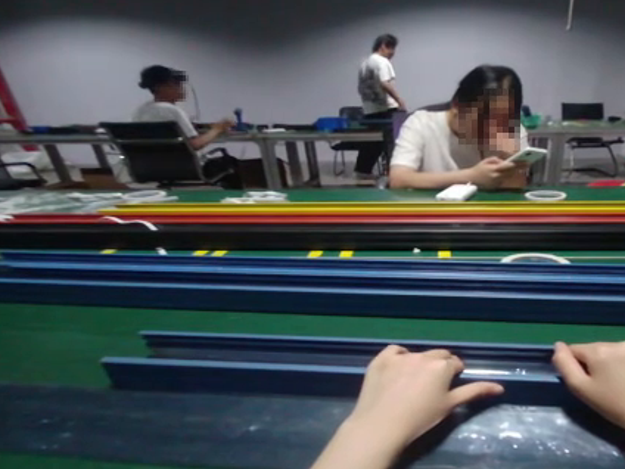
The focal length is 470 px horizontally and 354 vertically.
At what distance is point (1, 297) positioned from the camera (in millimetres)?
730

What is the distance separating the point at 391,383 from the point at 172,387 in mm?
231

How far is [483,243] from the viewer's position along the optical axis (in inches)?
31.29

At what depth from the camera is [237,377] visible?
0.454 metres

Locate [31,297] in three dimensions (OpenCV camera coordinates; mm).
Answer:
(-358, 115, 715)

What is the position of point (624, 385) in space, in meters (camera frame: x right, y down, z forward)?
(0.224, 0.145, 0.286)

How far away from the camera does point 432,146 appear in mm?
1476

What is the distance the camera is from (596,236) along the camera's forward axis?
0.764 m

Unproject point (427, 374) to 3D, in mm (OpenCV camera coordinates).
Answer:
(85, 139, 329)

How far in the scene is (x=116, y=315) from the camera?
0.635m

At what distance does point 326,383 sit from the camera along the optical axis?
43.2cm

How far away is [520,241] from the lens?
30.75 inches

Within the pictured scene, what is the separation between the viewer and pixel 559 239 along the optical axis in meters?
0.766
